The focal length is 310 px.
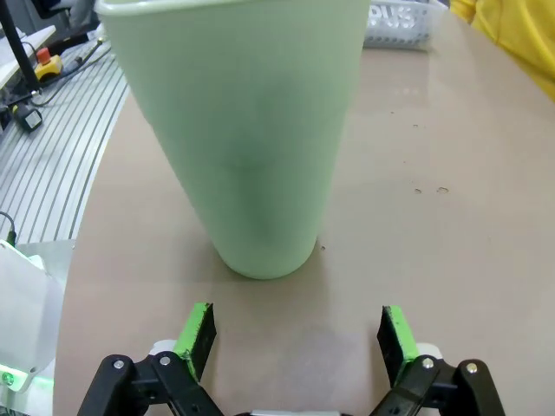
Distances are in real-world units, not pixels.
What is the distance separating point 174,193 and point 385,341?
0.596 feet

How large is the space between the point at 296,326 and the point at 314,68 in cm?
13.9

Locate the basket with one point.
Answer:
(398, 31)

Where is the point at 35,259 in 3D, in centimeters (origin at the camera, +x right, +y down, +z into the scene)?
(-32.6, 6.0, 33.1)

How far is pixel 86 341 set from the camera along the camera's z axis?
0.167 metres

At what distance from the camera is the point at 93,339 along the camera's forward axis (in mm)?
168

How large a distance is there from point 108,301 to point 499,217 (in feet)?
0.970

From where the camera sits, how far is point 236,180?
108 mm

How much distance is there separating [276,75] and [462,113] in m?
0.293

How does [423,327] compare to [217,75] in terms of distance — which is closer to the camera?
[217,75]

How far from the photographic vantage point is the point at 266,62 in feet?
0.230

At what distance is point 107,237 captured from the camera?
0.697 ft

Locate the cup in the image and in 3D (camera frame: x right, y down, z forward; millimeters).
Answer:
[246,131], at (-9, -24, 89)

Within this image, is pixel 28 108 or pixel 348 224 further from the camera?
pixel 28 108

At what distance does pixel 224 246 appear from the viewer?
0.531 ft

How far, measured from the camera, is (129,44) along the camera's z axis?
0.066 meters

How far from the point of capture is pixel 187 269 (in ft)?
0.642

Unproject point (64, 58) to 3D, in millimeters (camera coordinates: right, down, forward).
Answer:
(-661, -486, 724)

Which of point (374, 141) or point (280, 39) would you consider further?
point (374, 141)
